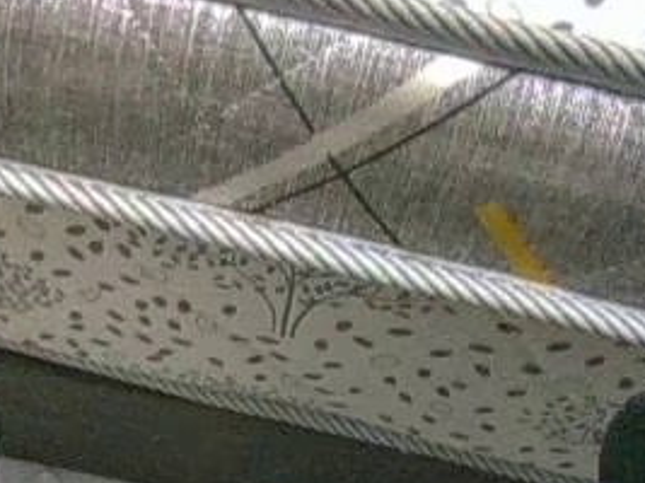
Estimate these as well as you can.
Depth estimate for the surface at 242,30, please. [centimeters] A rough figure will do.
27
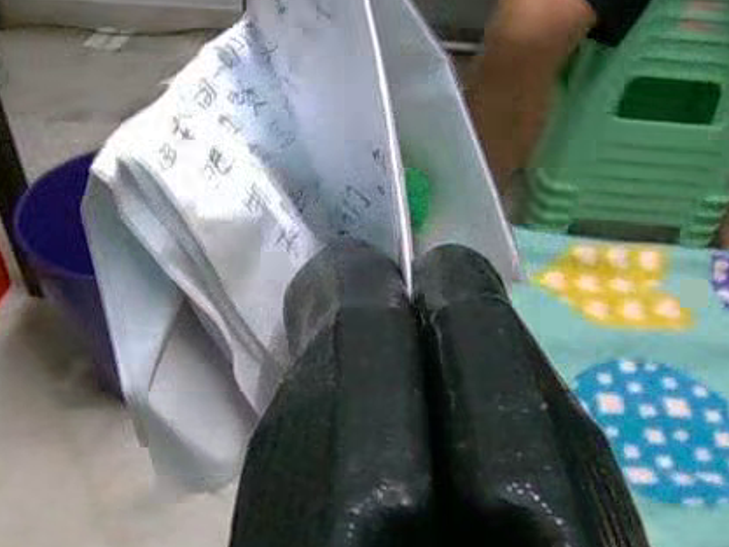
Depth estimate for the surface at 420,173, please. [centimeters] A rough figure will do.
13
